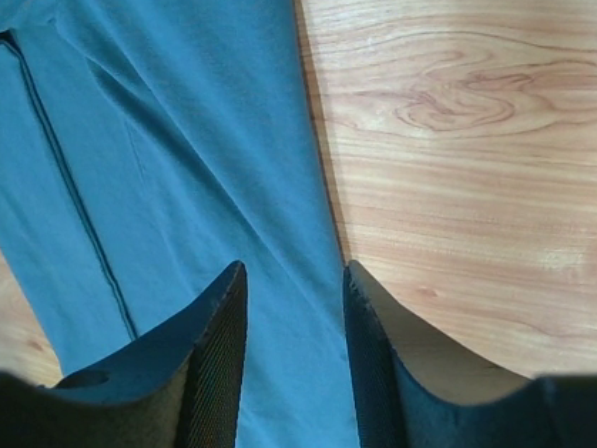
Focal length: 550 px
Of the two, the spot at pixel (x=281, y=390) and the spot at pixel (x=156, y=72), which is closest to the camera?
Answer:
spot at pixel (x=156, y=72)
Of the two, the spot at pixel (x=53, y=230) and the spot at pixel (x=405, y=26), which is closest to the camera?
Answer:
spot at pixel (x=405, y=26)
Of the two, the spot at pixel (x=225, y=86) and the spot at pixel (x=73, y=224), which is closest to the camera?
Answer:
spot at pixel (x=225, y=86)
Depth to the spot at pixel (x=27, y=157), please. I need it in metres.
Answer:
0.328
